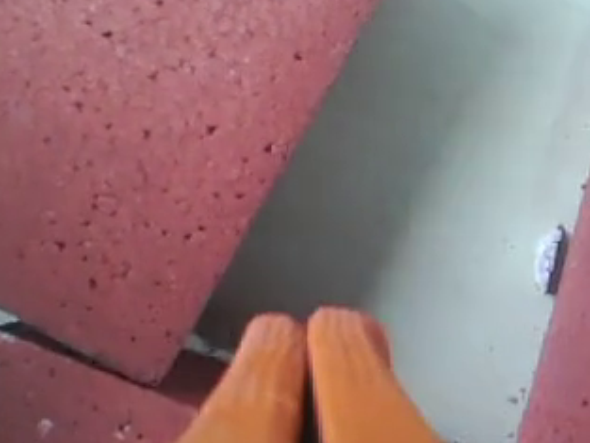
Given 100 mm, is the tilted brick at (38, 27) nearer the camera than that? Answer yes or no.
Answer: No.
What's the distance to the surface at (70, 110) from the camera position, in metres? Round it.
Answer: 0.19 m.
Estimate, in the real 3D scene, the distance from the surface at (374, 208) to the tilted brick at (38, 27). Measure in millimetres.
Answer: 104 mm.
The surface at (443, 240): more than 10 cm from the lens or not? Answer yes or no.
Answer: Yes.
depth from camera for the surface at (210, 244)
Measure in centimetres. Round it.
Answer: 20 cm.
